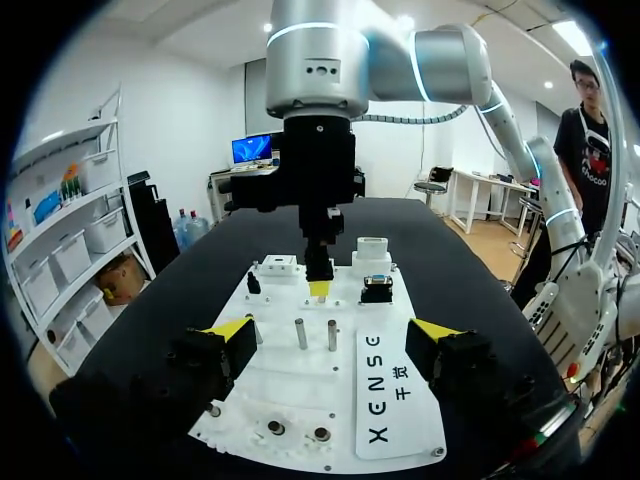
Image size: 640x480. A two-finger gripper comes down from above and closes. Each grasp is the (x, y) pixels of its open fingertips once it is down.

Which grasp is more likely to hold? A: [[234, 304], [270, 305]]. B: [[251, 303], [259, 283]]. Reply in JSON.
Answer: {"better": "B", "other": "misses"}

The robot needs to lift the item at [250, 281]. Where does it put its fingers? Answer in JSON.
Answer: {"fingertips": [[242, 301], [267, 285]]}

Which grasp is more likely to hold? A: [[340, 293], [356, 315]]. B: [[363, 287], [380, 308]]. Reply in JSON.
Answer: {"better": "B", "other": "misses"}

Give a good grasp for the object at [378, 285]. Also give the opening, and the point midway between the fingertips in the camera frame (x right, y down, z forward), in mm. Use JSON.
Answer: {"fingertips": [[349, 301], [400, 294]], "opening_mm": 67, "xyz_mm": [58, 67, 252]}

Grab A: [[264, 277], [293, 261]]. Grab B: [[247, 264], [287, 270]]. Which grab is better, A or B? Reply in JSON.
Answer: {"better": "A", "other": "finger_hits_object"}

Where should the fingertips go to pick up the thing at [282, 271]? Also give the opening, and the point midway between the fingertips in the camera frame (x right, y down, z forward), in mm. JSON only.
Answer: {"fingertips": [[288, 283], [300, 258]], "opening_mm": 77, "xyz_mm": [-56, 42, 337]}

